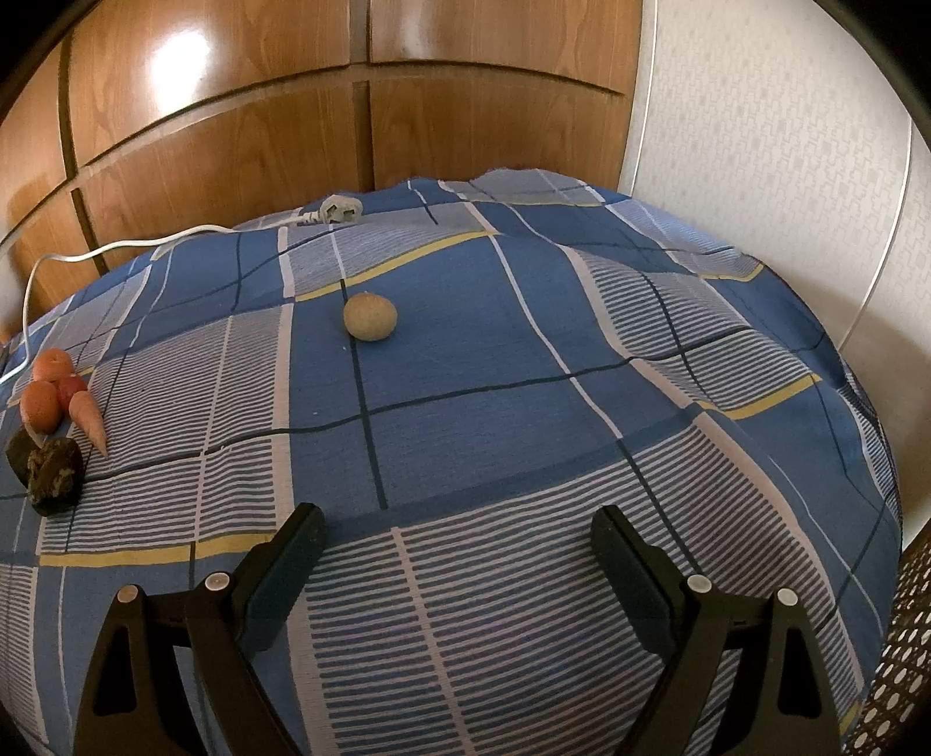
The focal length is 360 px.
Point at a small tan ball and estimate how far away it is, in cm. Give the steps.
Position in the image: (370, 316)
Edges: (365, 341), (373, 294)
Span in pixels = √((373 − 365)² + (341 − 294)²) = 48 px
Actual span ≈ 2.4 cm
Distance = focal length × actual span / span in pixels = 360 × 2.4 / 48 = 18.0 cm
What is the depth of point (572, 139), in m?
0.384
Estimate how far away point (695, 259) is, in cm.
28.9
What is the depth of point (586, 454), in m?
0.134
